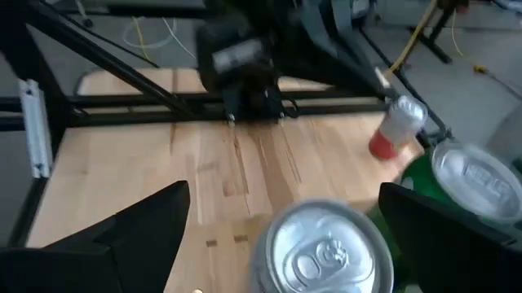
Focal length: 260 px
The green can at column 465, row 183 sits 10.9 centimetres from the gripper's fingertips.
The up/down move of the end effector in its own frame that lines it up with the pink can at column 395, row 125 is 7.9 centimetres down.
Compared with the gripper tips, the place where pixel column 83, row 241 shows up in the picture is lower.
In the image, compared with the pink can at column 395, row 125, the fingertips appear lower.
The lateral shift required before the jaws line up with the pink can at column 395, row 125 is 22.8 centimetres to the right.
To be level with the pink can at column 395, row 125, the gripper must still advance 37.1 centimetres.
